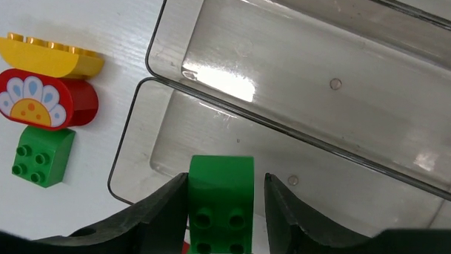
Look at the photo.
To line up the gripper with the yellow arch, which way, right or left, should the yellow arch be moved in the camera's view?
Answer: right
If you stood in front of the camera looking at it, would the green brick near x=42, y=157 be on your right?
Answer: yes
